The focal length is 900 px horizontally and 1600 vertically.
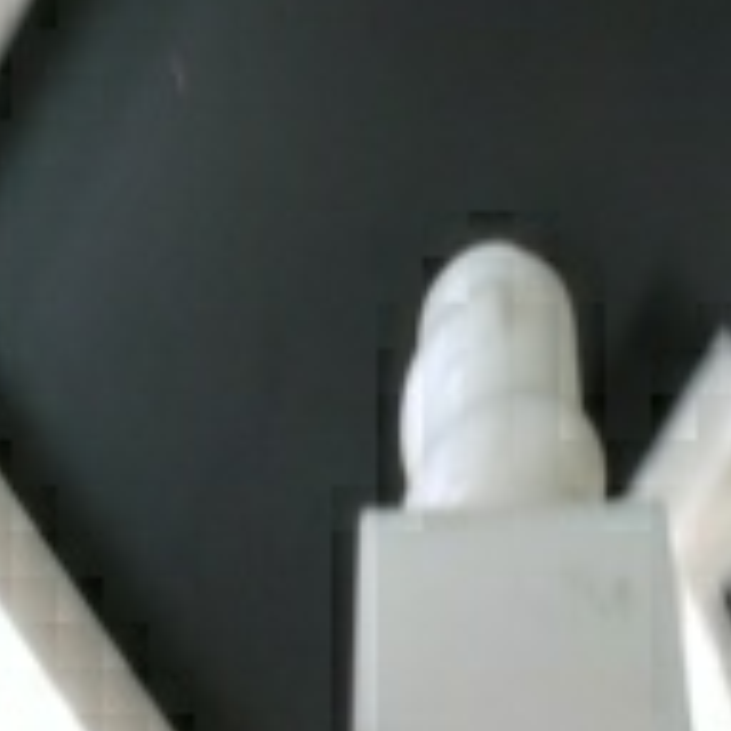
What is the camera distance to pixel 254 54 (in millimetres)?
250

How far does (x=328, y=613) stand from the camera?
260 millimetres

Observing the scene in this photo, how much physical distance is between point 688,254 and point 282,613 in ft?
0.416

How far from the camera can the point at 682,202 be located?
0.772 ft

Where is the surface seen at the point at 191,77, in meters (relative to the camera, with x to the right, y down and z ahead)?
(-0.046, -0.044, 0.252)

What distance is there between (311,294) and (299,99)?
3.0cm

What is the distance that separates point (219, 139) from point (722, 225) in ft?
0.450

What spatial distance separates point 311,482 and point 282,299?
0.098 ft

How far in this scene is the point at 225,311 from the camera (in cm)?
25.8

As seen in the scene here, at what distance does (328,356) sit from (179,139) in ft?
0.170

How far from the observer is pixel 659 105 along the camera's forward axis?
23.4cm

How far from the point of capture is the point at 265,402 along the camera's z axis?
10.17 inches

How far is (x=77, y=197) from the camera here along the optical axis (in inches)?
10.10

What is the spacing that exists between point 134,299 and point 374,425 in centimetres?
6.9

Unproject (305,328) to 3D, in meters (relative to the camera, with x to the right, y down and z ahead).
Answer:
(-0.017, -0.006, 0.255)

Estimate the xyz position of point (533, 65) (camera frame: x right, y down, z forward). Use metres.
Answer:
(0.045, -0.045, 0.238)

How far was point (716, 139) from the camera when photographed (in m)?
0.232

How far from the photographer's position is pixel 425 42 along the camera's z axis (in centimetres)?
24.3
